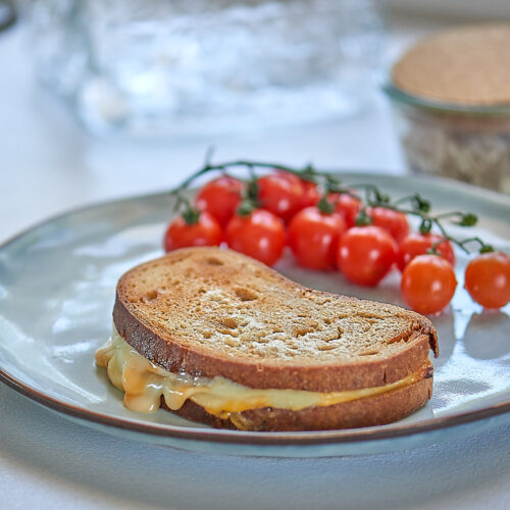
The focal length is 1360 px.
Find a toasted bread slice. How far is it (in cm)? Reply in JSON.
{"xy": [272, 340], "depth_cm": 49.5}
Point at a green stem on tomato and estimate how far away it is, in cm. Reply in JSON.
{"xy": [338, 188], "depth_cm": 62.8}
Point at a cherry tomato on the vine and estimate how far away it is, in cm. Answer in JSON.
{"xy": [315, 238], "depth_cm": 60.6}
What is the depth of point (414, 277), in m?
0.56
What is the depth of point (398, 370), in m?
0.47
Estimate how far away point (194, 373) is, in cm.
48.0
